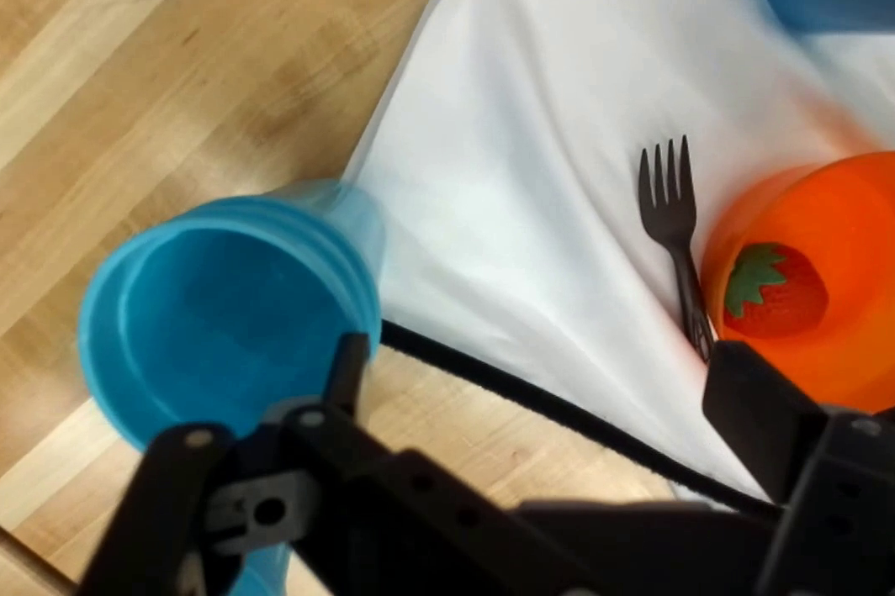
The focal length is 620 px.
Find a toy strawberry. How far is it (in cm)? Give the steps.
Position in the image: (781, 306)
Edges: (727, 281), (826, 305)
Size in the image = sqrt((826 - 727)^2 + (305 - 281)^2) = 102 px
Actual size ≈ 4.7 cm
Distance = focal length * actual size / size in the image = 620 * 4.7 / 102 = 28.6 cm
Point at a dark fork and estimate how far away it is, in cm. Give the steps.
Position in the image: (671, 214)
Edges: (658, 144), (684, 335)
Size in the image = sqrt((684 - 658)^2 + (335 - 144)^2) = 193 px
Actual size ≈ 9.9 cm
Distance = focal length * actual size / size in the image = 620 * 9.9 / 193 = 31.8 cm
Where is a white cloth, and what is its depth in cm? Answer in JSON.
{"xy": [496, 193], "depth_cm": 29.0}
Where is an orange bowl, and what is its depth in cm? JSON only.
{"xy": [890, 268], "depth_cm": 30.1}
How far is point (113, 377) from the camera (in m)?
0.169
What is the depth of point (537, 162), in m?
0.286
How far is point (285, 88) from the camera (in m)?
0.276
